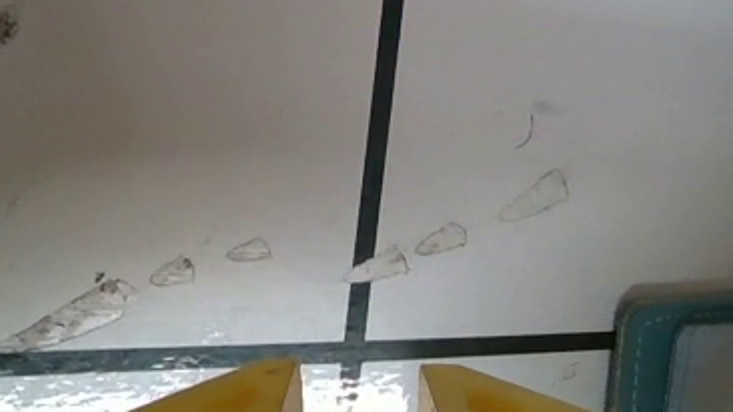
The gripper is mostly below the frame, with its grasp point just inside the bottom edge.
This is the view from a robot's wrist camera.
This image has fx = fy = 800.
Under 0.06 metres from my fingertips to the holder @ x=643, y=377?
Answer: No.
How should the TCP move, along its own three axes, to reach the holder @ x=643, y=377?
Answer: Right: 0.059 metres, down: 0.049 metres, forward: 0.053 metres.
